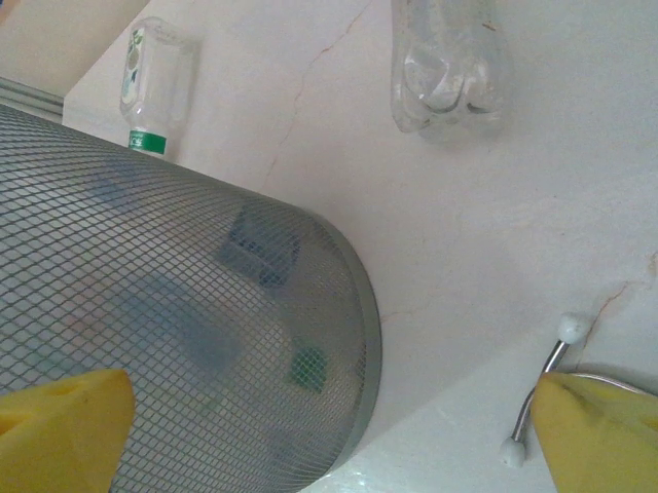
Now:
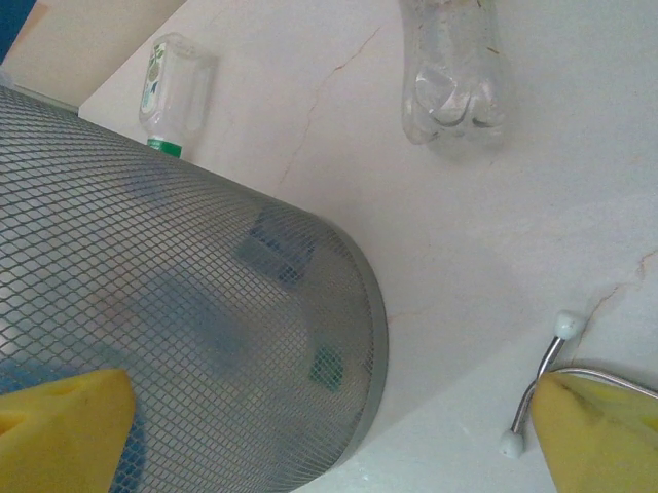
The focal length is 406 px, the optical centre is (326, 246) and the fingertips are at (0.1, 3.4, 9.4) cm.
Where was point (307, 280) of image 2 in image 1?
[292, 282]
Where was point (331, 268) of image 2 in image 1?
[318, 267]
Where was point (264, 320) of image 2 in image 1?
[247, 328]
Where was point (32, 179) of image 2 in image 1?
out of view
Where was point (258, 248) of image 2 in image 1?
[239, 250]
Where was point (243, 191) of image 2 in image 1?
[222, 188]
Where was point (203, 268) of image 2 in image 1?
[182, 272]
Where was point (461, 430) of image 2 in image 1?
[460, 437]
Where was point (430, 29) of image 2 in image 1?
[419, 5]
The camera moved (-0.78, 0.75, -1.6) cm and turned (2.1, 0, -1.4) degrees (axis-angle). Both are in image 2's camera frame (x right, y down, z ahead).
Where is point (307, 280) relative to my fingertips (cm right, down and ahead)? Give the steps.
Match in image 1: (292, 282)
Lens distortion: small
Corrected for the turn = (292, 282) rotated by (-2.1, 0, 1.4) degrees = (291, 296)
Disparity in x = 291 - 307 = -16 px
Pixels from centre = 291 - 326 = -35 px
Depth = (focal length × move right - pixels from centre × move ahead) / disparity = (406 × (-0.78) - (-35) × (-1.6)) / (-16) = (-316.68 - 56) / (-16) = -372.68 / (-16) = 23.3 cm
Right of the camera = (x - centre x) × depth / focal length = (307 - 326) × 23.3 / 406 = -1.1 cm
Down from the camera = (y - centre y) × depth / focal length = (280 - 246) × 23.3 / 406 = 2.0 cm
From the fingertips = (right, down, depth) - fingertips = (-1.1, 2.0, 23.3) - (0.1, 3.4, 9.4) = (-1.2, -1.4, 13.9) cm
Between the fingers? no
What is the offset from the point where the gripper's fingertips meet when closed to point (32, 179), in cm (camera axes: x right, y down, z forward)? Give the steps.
Match in image 1: out of view, so can't triangulate
Estimated depth ≈ 14.1 cm
Right of the camera ≈ -10.4 cm
Down from the camera ≈ -2.4 cm
From the fingertips = (right, down, depth) - fingertips = (-10.4, -2.4, 14.1) - (0.1, 3.4, 9.4) = (-10.5, -5.8, 4.7) cm
Between the fingers? no
